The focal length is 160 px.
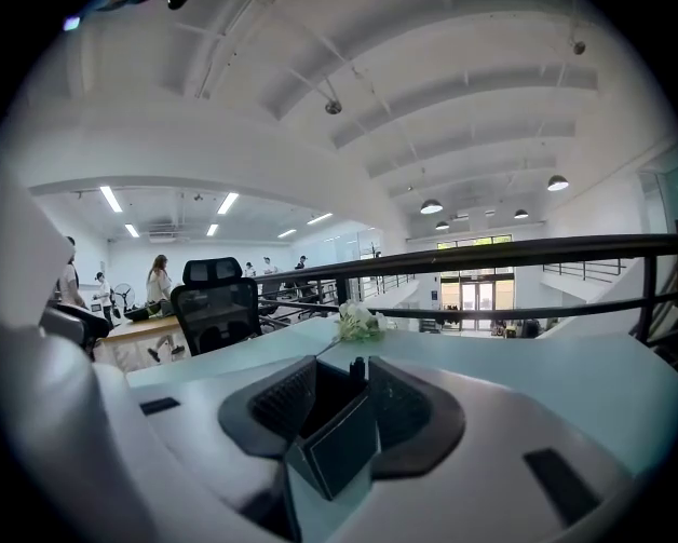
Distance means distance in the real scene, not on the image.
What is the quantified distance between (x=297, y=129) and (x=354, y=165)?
1872 mm

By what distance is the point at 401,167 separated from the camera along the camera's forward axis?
12.689 feet

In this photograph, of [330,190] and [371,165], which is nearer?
[330,190]

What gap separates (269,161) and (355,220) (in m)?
2.40

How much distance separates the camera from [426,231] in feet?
19.48

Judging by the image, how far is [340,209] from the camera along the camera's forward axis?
11.364ft

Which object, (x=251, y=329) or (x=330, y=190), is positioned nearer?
(x=251, y=329)

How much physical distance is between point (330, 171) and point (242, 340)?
358.9cm

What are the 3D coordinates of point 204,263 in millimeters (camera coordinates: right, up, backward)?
(-854, 52, -871)

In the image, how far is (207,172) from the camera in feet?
4.98

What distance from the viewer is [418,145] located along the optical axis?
10.571 ft

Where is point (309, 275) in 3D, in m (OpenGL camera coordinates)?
(-0.177, -0.026, -0.966)

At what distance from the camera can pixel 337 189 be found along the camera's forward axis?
134.03 inches

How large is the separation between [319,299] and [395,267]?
262.7 cm

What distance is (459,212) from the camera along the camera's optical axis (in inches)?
193.94

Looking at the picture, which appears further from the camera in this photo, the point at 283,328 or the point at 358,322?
the point at 283,328

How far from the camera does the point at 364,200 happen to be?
420.4 centimetres
